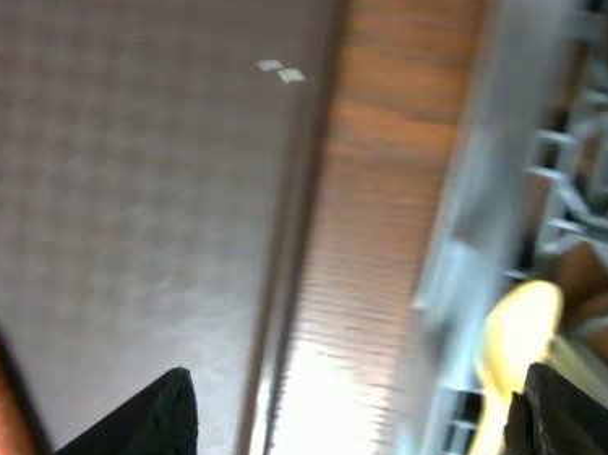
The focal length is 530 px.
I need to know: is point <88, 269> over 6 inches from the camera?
yes
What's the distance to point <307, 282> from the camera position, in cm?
~25.7 centimetres
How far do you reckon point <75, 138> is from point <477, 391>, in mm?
~225 millimetres
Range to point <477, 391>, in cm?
~22.6 centimetres
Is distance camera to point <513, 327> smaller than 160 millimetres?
no
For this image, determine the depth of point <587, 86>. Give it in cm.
~21.0 centimetres
